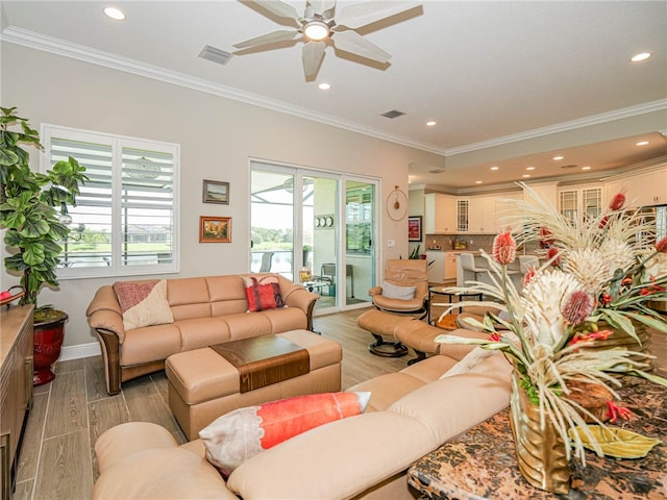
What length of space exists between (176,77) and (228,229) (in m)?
1.88

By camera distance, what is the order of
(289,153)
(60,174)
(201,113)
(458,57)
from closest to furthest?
(60,174), (458,57), (201,113), (289,153)

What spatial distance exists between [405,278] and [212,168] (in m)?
3.08

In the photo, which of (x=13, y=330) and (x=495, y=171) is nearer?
(x=13, y=330)

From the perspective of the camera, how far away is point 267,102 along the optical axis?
4621 mm

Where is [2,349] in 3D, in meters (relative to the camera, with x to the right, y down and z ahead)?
(-1.57, 0.47, 1.58)

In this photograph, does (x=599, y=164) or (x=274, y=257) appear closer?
(x=274, y=257)

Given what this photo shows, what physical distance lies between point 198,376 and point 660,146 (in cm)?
739

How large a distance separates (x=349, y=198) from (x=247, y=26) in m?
3.27

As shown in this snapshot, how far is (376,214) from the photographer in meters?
6.04

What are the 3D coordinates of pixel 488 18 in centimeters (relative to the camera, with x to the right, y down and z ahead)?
(131, -197, 283)

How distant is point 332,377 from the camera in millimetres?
2652

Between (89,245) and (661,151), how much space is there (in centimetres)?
862

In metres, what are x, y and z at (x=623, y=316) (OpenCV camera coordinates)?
(0.76, 0.17, 0.88)

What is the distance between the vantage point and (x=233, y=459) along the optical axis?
0.90 meters

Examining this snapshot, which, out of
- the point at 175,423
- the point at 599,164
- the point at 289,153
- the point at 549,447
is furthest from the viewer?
the point at 599,164

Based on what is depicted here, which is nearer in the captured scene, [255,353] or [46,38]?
[255,353]

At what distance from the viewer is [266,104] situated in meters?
4.64

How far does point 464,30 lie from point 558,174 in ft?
20.9

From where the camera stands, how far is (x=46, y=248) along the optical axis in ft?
9.24

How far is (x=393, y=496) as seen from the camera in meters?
0.91

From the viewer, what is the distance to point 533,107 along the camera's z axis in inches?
187

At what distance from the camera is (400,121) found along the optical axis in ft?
17.6
